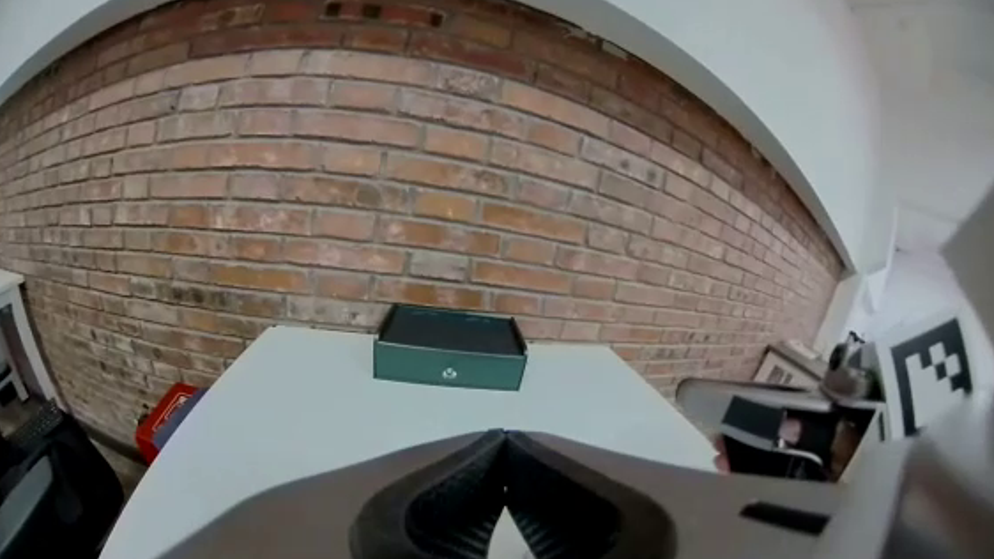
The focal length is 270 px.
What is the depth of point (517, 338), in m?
0.478
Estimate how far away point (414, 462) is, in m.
0.076
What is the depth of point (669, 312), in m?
0.730
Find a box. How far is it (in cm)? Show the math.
Location: (443, 347)
Edges: (376, 340), (525, 355)
Span in pixels = sqrt((525 - 376)^2 + (355 - 340)^2) = 150 px
Actual span: about 23.6 cm
Depth = focal length * actual span / span in pixels = 270 * 23.6 / 150 = 42.5 cm
